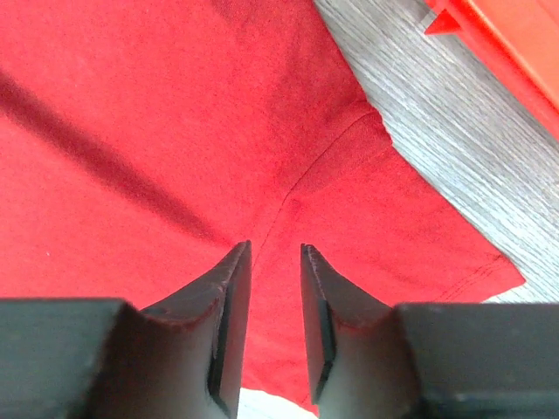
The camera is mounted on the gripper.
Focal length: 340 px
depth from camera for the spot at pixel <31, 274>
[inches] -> 8.7 in
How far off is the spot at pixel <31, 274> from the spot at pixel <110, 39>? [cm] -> 15.9 cm
